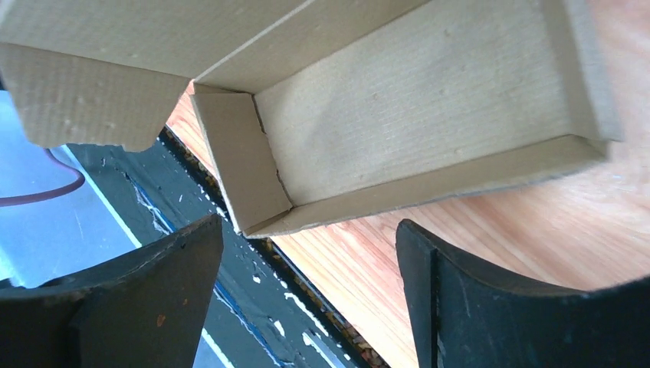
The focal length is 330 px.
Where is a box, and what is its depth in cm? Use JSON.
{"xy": [382, 105], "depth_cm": 19.1}
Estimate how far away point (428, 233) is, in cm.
11.9
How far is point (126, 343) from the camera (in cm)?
7.6
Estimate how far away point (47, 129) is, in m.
0.146
